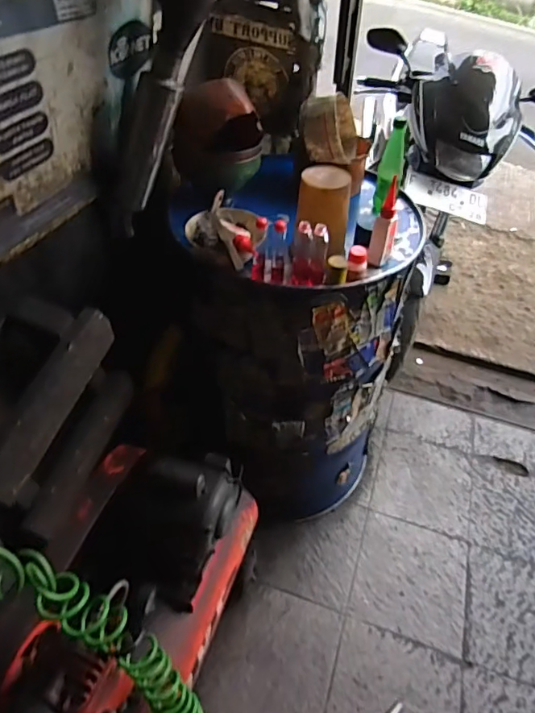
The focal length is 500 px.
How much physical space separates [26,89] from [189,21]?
27.3 centimetres

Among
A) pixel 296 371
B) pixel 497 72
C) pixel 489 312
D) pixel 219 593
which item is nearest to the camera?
pixel 296 371

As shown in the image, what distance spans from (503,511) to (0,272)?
142.7 centimetres

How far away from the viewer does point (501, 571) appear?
1.392 meters

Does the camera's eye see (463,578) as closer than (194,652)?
No

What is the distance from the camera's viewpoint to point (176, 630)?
1114mm

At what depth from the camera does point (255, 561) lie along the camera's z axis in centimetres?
138.9

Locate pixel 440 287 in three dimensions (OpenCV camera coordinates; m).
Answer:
(0.793, -0.326, 2.232)

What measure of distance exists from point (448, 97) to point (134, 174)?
97.1 cm

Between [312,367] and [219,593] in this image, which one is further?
[219,593]

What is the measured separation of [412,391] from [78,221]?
4.482ft

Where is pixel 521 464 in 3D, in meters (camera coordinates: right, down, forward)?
(0.810, 0.331, 1.616)

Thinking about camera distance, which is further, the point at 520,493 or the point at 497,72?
the point at 520,493

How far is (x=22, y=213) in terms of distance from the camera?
2.615 feet

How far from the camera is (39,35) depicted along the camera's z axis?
67.7 centimetres

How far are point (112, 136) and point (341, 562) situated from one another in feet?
3.896

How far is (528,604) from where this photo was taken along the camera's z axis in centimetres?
132.9

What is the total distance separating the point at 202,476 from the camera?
103.7 centimetres

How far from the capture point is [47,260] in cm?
87.1

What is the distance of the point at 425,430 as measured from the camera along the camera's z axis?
170.8 centimetres

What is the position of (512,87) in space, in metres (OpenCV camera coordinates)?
(0.711, -0.779, 1.313)

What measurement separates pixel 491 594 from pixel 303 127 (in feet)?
4.101

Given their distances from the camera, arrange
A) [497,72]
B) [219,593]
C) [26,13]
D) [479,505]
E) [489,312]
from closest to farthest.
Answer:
[26,13] → [219,593] → [497,72] → [479,505] → [489,312]
